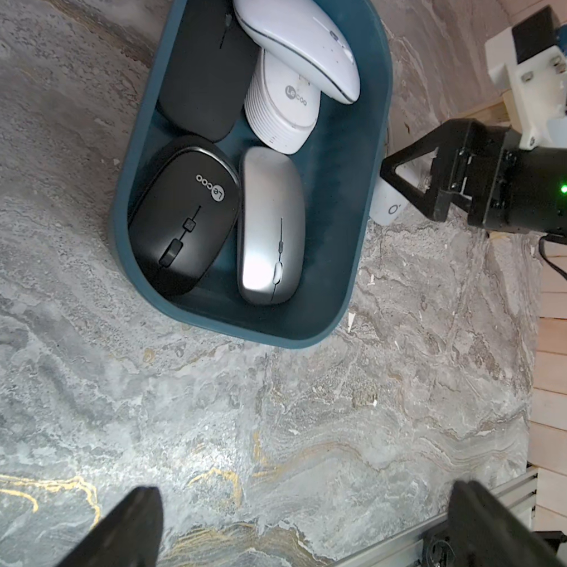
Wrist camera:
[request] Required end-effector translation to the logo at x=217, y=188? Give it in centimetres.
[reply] 5.5 cm to the left / 3.2 cm up / 17.1 cm forward.
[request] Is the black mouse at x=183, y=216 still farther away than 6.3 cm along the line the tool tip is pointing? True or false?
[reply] True.
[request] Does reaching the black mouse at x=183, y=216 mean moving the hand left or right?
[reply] Left.
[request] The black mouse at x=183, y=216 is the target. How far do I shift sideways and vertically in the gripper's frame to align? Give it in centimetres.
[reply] 7.3 cm to the left / 2.1 cm up.
